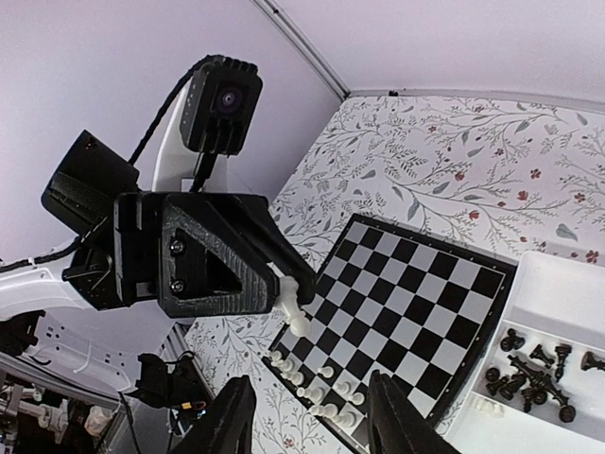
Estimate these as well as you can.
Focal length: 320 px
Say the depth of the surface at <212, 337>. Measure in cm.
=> Roughly 61.5 cm.
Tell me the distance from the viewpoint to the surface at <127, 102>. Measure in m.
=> About 0.541 m.
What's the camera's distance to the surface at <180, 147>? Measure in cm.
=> It's about 17.8 cm away.
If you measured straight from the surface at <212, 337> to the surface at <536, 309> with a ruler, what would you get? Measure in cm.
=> roughly 57.0 cm
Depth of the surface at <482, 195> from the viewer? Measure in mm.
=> I'd estimate 400 mm.
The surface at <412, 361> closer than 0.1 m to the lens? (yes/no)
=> no
